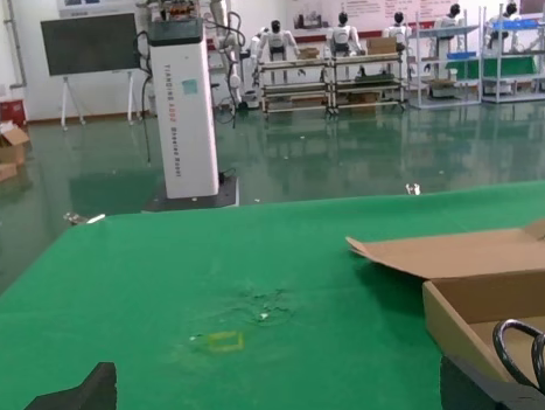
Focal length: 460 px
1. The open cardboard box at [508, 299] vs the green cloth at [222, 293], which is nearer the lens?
The open cardboard box
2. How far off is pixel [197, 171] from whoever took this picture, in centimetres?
~289.9 cm
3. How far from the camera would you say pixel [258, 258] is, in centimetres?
~70.5 cm
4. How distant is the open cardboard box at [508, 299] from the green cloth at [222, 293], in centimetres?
~33.8 cm
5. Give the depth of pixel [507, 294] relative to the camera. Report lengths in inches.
~20.3 in
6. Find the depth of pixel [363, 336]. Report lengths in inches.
~20.4 in
